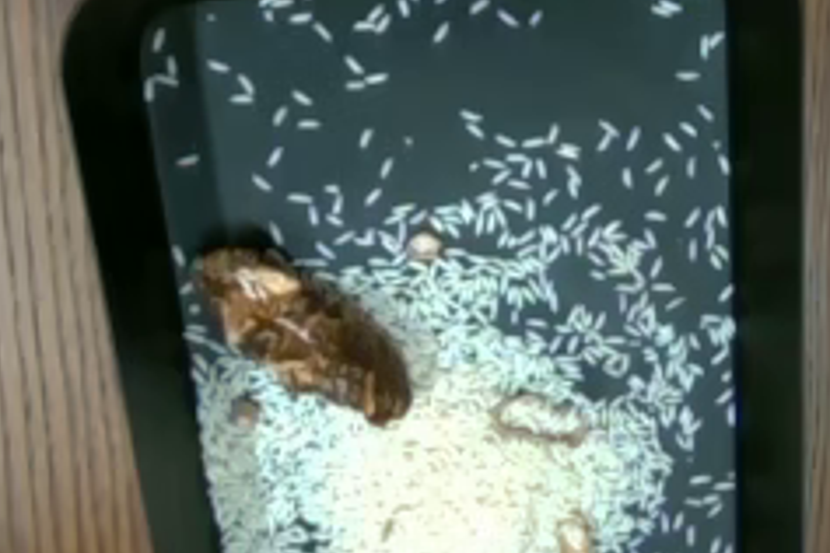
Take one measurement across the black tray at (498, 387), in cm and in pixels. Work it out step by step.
Physical size ≈ 20.5 cm
Opposite edges: (136, 419), (799, 362)
Apparent size = √((799 − 136)² + (419 − 362)²) = 665 px
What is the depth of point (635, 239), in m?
0.337
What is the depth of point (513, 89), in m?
0.322
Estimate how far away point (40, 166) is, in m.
0.327
